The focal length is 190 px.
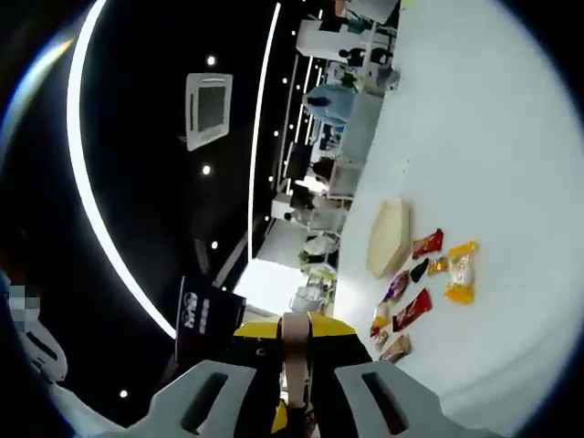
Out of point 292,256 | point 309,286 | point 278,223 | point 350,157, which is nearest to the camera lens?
point 350,157

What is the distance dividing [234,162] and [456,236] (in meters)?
3.930

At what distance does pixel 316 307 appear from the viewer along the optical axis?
118.16 inches

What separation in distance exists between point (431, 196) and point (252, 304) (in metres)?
5.368

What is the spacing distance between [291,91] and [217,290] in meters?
5.761

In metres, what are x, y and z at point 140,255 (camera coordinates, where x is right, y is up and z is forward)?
(-2.089, -0.401, 1.949)

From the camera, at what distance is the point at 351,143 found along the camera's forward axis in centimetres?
106.8

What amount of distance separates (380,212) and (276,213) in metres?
5.790

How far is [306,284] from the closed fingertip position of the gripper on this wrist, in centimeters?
472.9

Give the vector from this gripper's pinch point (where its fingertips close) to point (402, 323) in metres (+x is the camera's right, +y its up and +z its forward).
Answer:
(0.171, -0.110, 0.134)

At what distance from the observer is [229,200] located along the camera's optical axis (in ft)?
12.927

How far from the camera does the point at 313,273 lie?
438.4cm

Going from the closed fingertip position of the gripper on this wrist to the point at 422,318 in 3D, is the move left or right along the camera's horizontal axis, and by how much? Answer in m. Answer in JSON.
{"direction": "right", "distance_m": 0.186}

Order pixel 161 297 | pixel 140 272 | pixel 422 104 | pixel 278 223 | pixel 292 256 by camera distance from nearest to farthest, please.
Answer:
pixel 422 104
pixel 140 272
pixel 161 297
pixel 292 256
pixel 278 223

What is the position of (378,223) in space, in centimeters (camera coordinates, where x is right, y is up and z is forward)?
(23.8, 0.9, 52.2)

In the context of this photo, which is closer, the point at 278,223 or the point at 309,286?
the point at 309,286

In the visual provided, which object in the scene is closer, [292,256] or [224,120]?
[224,120]

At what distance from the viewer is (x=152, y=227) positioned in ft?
6.900

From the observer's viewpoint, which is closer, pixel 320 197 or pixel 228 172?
pixel 320 197

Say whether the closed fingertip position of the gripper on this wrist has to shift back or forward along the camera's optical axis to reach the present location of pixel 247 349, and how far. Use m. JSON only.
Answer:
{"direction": "back", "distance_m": 0.060}

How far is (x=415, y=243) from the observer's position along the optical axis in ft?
1.009

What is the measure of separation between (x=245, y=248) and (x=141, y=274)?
11.606 ft

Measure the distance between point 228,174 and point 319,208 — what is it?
2.202 metres

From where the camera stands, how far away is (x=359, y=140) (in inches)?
40.91

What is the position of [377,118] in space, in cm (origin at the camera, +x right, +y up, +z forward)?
(48.6, 64.3, 94.5)

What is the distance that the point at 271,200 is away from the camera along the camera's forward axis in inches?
241.61

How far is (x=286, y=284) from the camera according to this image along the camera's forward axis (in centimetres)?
535.2
